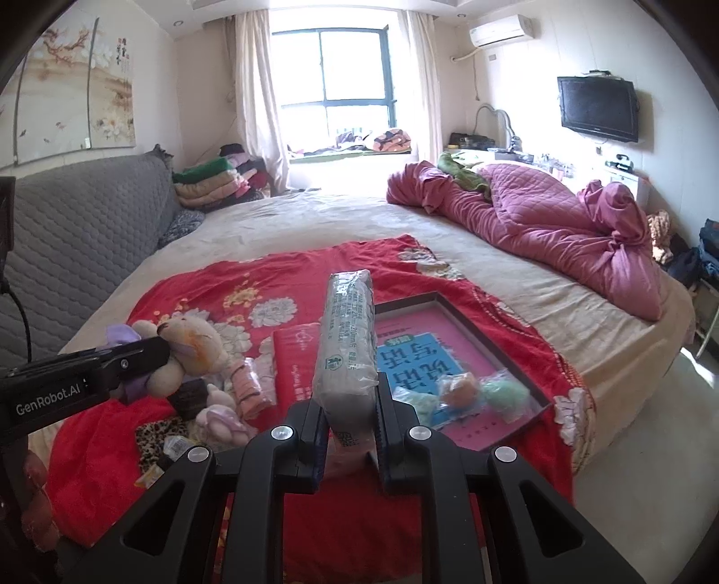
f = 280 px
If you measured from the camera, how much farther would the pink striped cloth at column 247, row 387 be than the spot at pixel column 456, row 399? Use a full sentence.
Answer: The depth gap between the spot at pixel column 456, row 399 and the farther pink striped cloth at column 247, row 387 is 0.06 metres.
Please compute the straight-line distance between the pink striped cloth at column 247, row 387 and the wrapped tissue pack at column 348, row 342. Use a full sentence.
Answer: distance from the pink striped cloth at column 247, row 387 to the wrapped tissue pack at column 348, row 342 is roughly 0.30 metres
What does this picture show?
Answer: It shows a gripper holding a wrapped pack above a bed scattered with toys and other small items in a bright bedroom.
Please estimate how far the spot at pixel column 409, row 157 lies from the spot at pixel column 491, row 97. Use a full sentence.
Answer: The real-world distance between the spot at pixel column 409, row 157 and the spot at pixel column 491, row 97 is approximately 1.34 metres.
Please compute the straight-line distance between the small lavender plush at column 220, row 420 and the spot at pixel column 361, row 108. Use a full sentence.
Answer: Between the small lavender plush at column 220, row 420 and the spot at pixel column 361, row 108, the distance is 3.95 metres.
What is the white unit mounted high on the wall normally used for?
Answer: It is an air conditioner, used to cool or heat the air in a room.
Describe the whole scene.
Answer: A bedroom has a large bed with a red floral cloth spread over it, a crumpled pink quilt on one side and folded bedding stacked near the window. Soft toys and a shallow framed tray holding a blue item and small wrapped items lie on the red cloth. In the foreground, black gripper jaws hold a plastic-wrapped pack.
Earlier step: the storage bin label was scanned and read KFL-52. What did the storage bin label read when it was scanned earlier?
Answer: It read KFL-52.
